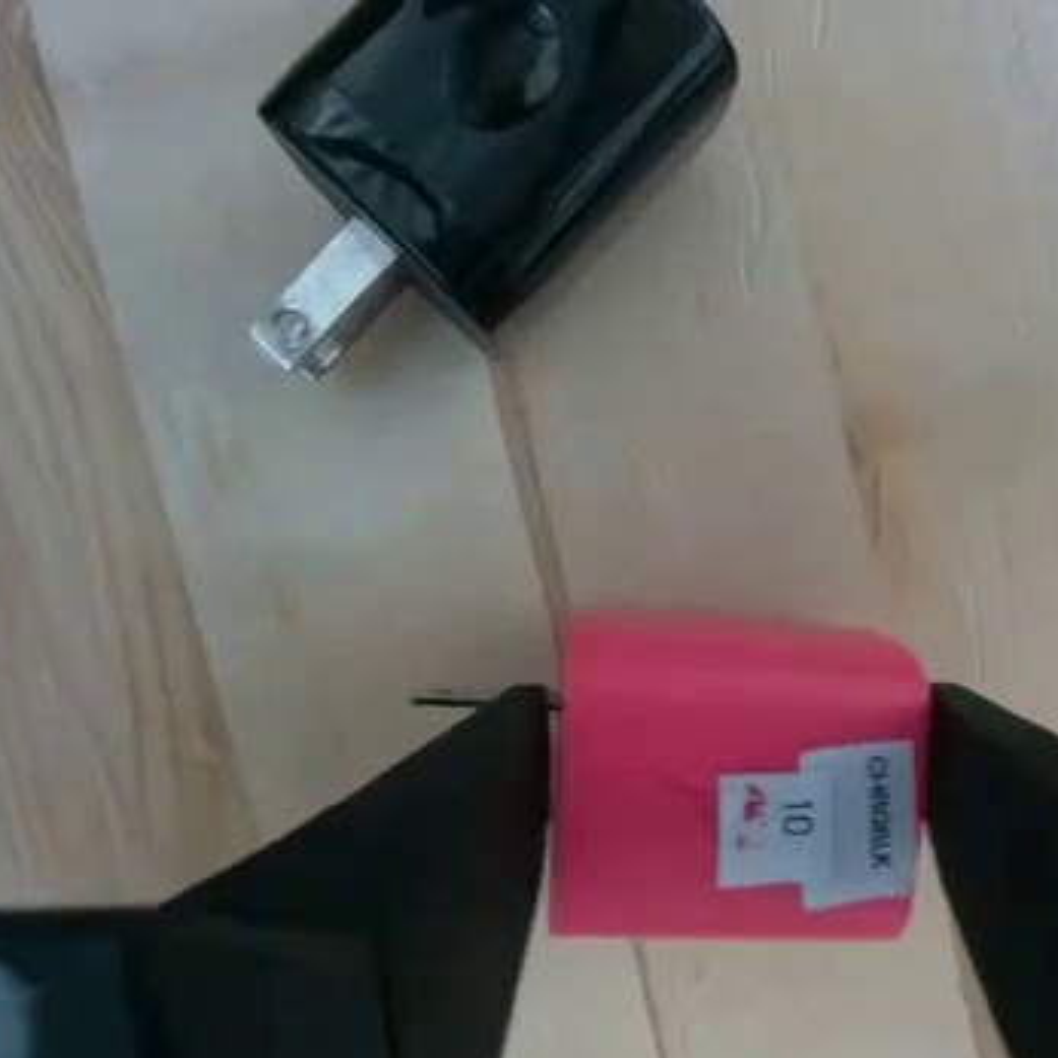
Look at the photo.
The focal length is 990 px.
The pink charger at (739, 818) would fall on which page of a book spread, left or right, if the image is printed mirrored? Left.
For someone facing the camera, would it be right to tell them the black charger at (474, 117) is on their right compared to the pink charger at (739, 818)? Yes.
